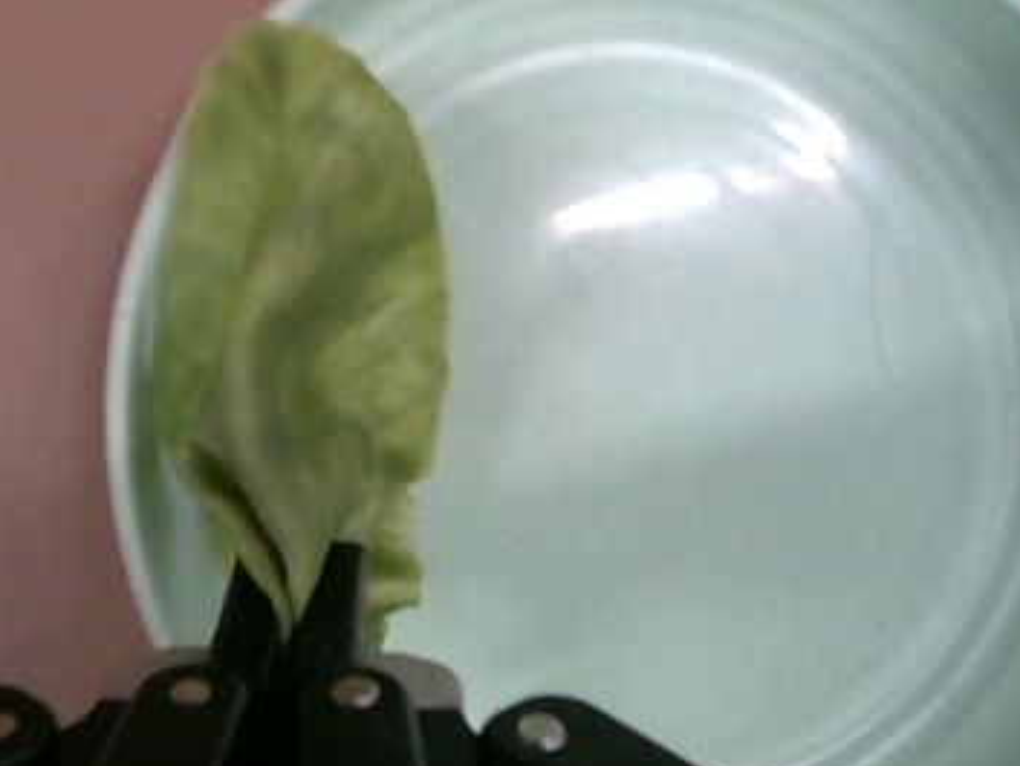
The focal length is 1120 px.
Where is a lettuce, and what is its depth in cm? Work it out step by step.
Pixel: (304, 319)
Edge pixels: (155, 313), (447, 351)
Size in pixels = sqrt((447 - 155)**2 + (351 - 313)**2) = 294 px
Real size ~ 4.8 cm
Distance = focal length * real size / size in pixels = 1120 * 4.8 / 294 = 18.3 cm
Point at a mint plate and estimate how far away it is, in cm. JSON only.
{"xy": [824, 380], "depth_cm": 20.3}
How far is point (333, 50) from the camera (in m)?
0.189
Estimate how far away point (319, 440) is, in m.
0.171
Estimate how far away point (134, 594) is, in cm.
20.2
